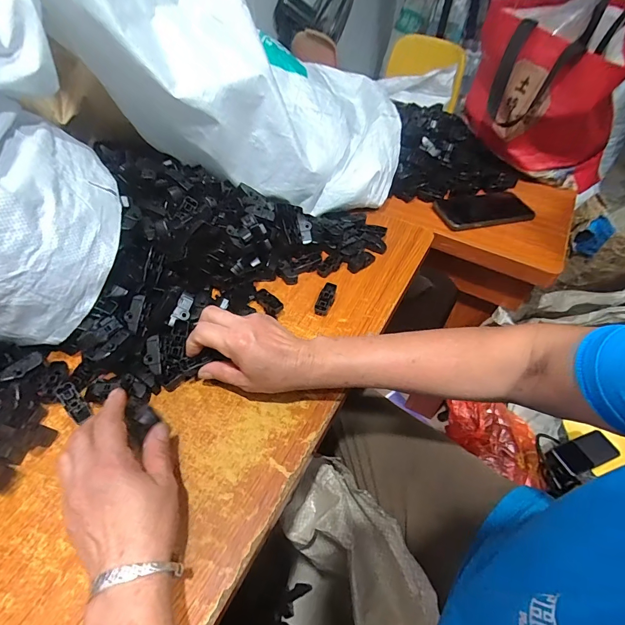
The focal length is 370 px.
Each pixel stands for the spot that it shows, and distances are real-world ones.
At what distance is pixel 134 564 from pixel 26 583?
0.120 m

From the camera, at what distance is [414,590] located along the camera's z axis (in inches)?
14.85

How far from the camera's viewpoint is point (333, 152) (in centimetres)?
58.5

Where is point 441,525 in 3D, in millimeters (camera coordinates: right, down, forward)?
(153, 252, 429)

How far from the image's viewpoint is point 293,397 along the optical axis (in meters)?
0.413

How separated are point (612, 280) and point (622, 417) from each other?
2.181 feet

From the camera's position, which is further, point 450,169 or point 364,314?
point 450,169

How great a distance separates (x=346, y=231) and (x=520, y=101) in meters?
0.430

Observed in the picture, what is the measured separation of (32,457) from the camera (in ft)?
1.180

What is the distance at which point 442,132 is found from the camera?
76.9cm

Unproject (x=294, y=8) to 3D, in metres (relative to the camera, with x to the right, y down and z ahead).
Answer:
(-0.068, -1.154, 1.482)

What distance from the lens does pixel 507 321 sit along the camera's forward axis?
68.5cm

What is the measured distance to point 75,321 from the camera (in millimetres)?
407

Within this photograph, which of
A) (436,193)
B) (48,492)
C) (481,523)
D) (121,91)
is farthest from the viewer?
(436,193)

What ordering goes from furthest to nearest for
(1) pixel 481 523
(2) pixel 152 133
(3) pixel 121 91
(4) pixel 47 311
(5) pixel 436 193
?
(5) pixel 436 193 → (2) pixel 152 133 → (3) pixel 121 91 → (1) pixel 481 523 → (4) pixel 47 311

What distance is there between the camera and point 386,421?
533mm

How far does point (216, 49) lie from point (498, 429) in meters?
0.695

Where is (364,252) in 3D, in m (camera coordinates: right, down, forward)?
(0.078, -0.088, 0.564)

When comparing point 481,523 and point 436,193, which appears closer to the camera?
point 481,523

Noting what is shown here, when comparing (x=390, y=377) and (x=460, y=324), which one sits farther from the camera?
(x=460, y=324)

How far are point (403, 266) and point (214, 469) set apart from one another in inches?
15.33

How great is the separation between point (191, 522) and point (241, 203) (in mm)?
400

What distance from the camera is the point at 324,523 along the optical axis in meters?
0.432
